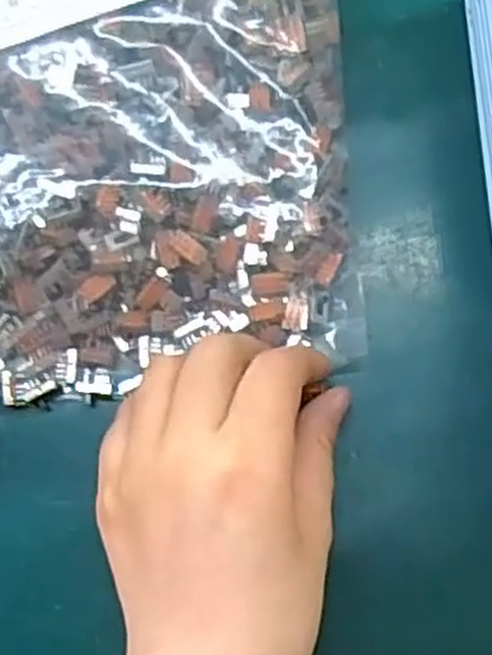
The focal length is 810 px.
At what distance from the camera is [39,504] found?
0.965 feet

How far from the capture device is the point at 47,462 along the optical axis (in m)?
0.296

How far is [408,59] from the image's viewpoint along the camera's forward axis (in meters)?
0.319

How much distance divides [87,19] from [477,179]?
0.150 meters

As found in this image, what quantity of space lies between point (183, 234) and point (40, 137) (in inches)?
2.33

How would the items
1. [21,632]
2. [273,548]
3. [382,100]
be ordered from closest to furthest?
[273,548]
[21,632]
[382,100]

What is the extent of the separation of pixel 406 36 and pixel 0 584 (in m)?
0.258

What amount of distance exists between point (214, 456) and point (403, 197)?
137mm

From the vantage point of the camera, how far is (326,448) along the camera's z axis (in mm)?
266

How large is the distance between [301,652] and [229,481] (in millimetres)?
62

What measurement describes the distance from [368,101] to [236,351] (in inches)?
4.81

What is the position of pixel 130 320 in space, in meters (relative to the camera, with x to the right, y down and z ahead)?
(-0.041, -0.002, 0.288)

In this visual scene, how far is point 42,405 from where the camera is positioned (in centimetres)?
29.9

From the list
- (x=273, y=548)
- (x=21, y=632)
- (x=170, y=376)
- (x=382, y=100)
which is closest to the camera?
(x=273, y=548)

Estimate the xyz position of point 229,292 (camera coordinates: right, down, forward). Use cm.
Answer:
(-0.6, -1.2, 29.3)

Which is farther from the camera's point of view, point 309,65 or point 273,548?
point 309,65

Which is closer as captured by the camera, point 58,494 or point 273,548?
point 273,548

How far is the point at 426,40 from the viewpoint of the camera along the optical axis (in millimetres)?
319

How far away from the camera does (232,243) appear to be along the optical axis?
0.286 metres

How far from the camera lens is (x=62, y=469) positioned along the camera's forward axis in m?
0.296

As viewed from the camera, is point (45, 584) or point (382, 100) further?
point (382, 100)

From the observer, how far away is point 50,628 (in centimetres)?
28.3

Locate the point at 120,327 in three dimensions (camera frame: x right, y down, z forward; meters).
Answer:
(-0.044, 0.000, 0.286)
